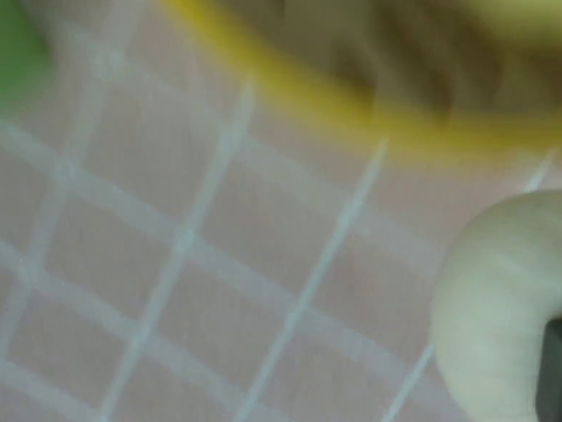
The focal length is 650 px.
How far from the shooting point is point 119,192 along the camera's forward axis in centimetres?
24.4

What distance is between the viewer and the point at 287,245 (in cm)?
23.7

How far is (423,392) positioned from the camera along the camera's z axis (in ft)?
0.783

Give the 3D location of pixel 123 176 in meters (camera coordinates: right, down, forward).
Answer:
(-0.057, -0.012, 0.242)

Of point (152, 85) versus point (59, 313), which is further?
point (59, 313)

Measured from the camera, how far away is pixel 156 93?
0.761ft

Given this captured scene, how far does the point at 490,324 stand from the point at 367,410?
0.489ft

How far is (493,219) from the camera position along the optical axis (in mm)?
111

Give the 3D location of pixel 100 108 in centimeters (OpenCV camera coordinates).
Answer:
(-6.3, -3.6, 23.7)

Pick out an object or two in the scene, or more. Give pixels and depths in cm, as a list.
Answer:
- off-white bun [529, 300]: 10.3 cm

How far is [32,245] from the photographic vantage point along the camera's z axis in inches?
10.15

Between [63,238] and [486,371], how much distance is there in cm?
18.6

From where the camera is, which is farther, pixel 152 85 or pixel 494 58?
pixel 152 85

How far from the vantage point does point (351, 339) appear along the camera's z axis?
240 millimetres

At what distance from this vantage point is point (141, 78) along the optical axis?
0.232 meters

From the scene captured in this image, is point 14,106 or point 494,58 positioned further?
point 14,106

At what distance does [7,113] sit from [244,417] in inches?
5.61

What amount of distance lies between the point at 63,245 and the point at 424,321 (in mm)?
138
